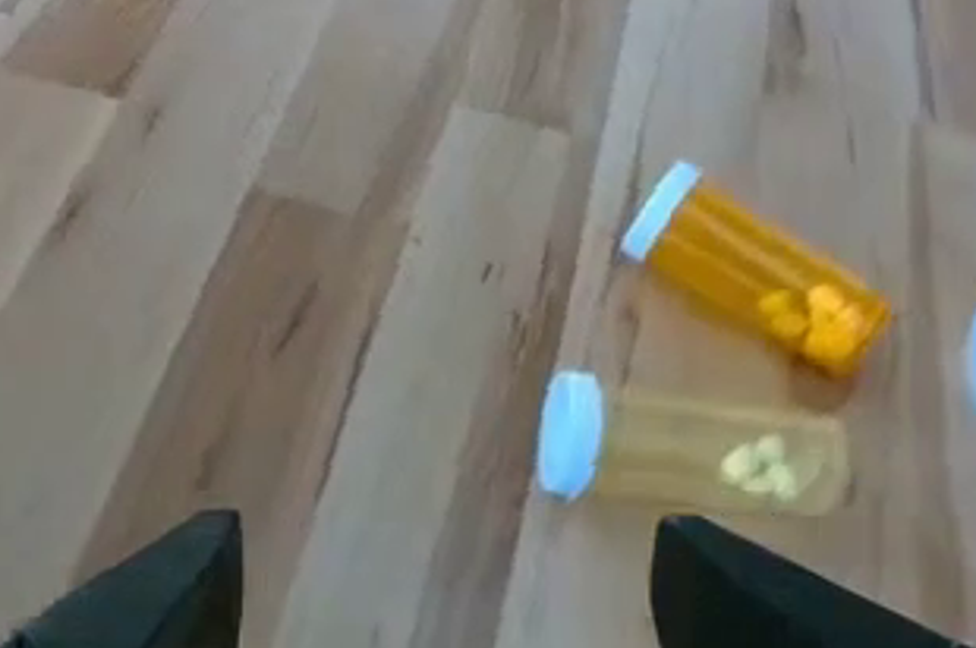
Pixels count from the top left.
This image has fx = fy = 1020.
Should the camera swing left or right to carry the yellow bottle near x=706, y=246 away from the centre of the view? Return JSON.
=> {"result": "left"}
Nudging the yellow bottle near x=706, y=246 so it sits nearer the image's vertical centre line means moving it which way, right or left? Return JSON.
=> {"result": "left"}
